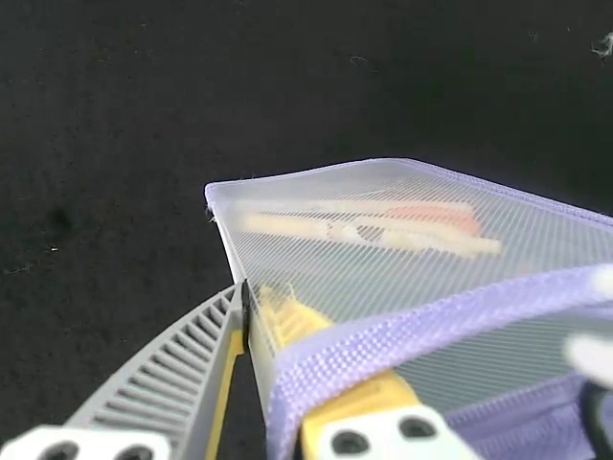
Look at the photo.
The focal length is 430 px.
Question: Which of these two is further from the camera: point (212, 374), point (99, 136)?
Answer: point (99, 136)

Question: Is point (206, 329) nearer the camera than point (49, 404), or is it the reverse?
Answer: point (206, 329)

Question: what's the real distance point (212, 374) to point (333, 423)
Round it.
Answer: 3 centimetres

Question: How far is point (333, 423) from where the picture was taken? Round it.
Answer: 8 centimetres

Question: Point (28, 118) from point (206, 329), distance? Round it.
Answer: 30 centimetres

Question: Camera distance of point (28, 118)? Round it.
Answer: 32 centimetres

Question: What's the camera depth reading for point (146, 143)? Round it.
Answer: 32 centimetres

